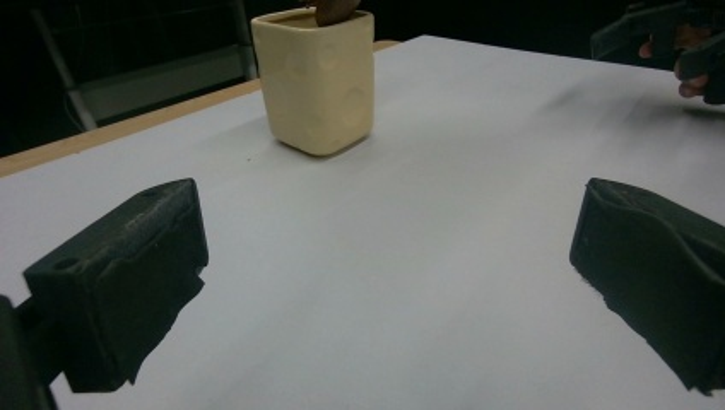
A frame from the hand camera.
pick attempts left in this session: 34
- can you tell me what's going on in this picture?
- a cream, squarish cup with something brown sticking out of it stands on a white surface, with two dark gripper jaws in the foreground and part of another dark gripper at the top right.
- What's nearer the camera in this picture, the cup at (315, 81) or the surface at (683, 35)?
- the cup at (315, 81)
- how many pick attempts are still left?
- 34 attempts
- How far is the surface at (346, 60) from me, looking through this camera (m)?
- 0.292 m
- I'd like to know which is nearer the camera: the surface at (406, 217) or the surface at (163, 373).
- the surface at (163, 373)
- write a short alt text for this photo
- a pale yellow cup seen between a gripper's dark jaws.
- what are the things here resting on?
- a white tabletop
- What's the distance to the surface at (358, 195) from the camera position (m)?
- 0.292 m
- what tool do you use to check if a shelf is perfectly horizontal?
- a spirit level
